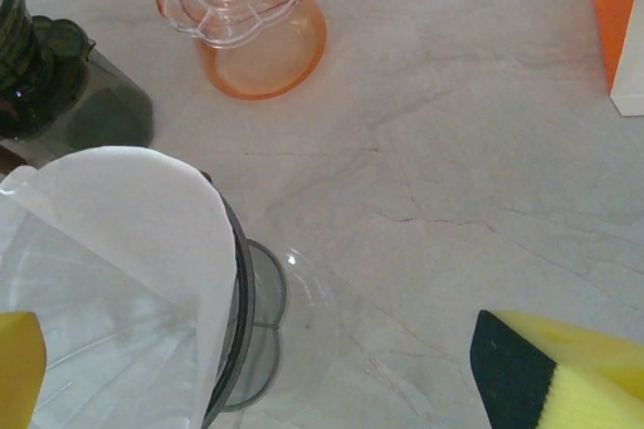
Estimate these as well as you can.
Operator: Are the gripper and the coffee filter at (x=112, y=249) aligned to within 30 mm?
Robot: no
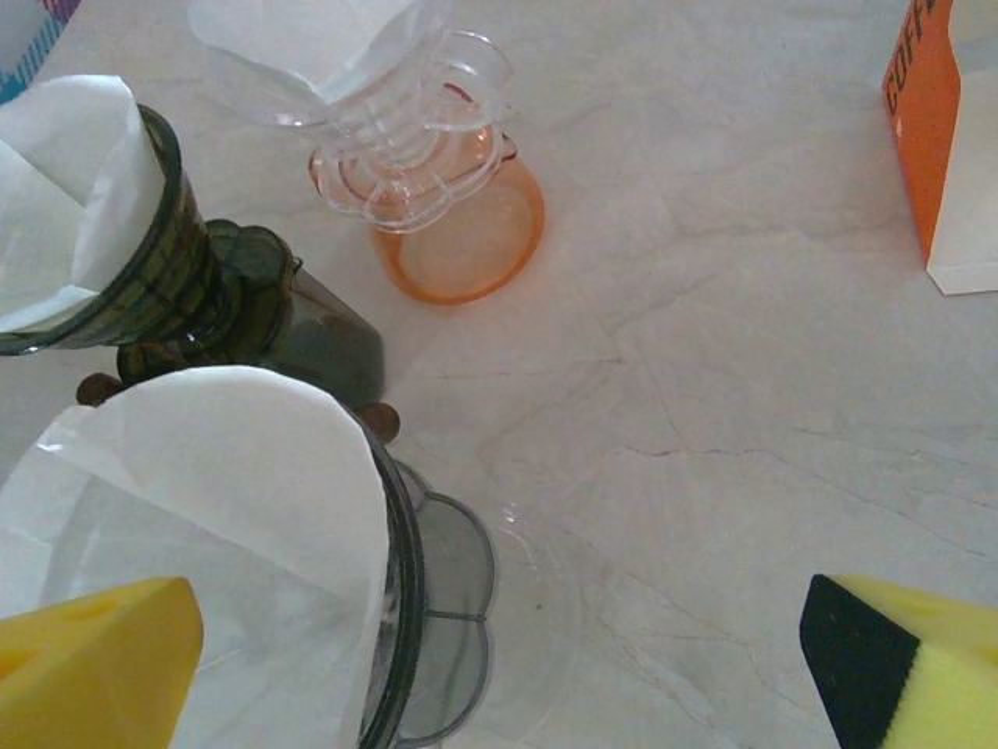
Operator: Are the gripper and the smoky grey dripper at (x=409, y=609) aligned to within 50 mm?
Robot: yes
